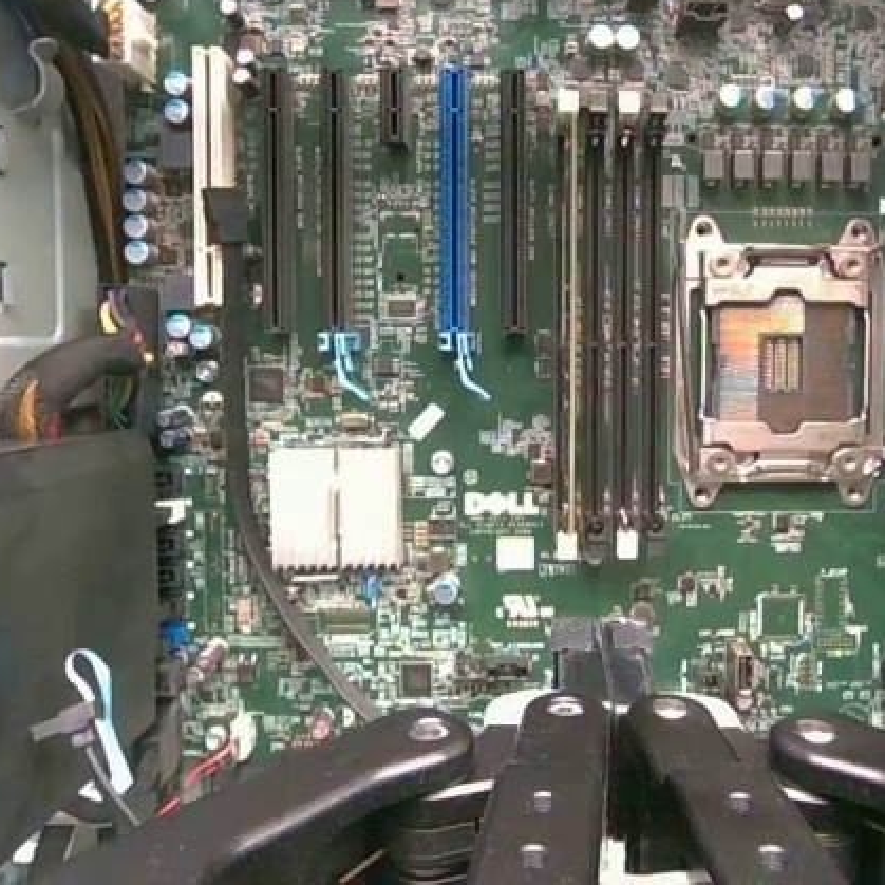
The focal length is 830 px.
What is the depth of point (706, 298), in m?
0.29
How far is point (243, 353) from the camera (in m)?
0.29
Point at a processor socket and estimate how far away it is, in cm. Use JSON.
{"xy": [784, 334], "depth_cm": 29.6}
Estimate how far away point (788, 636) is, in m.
0.30
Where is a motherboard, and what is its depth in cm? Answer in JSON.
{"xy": [609, 355], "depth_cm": 29.4}
